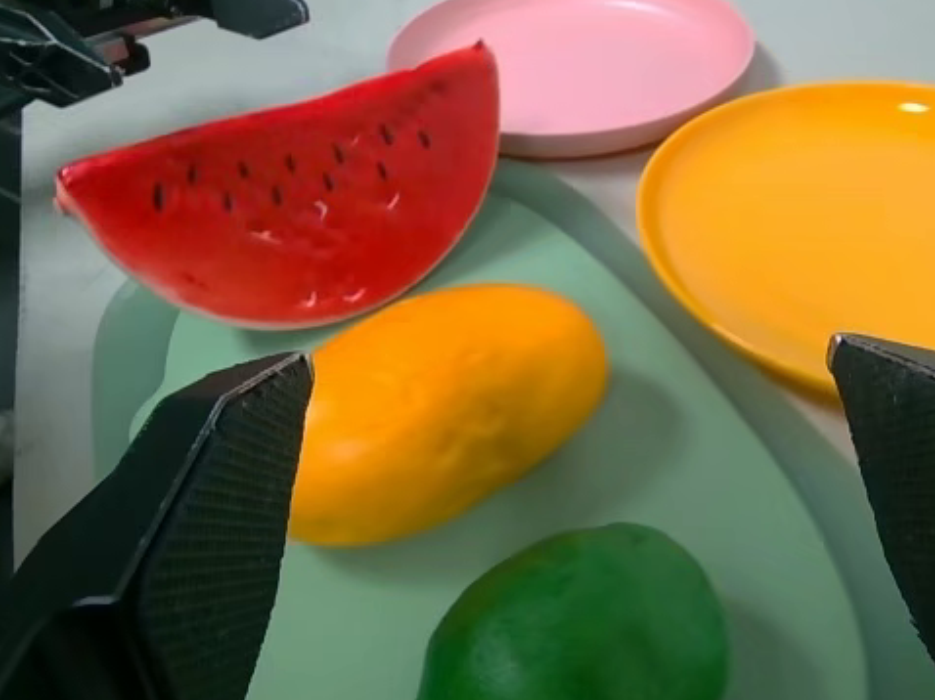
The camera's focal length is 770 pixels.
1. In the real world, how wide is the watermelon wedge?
Maybe 0.073 meters.
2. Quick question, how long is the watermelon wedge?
Looks like 0.132 meters.
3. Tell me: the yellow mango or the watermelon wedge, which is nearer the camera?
That would be the yellow mango.
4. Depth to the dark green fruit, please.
Maybe 0.142 meters.
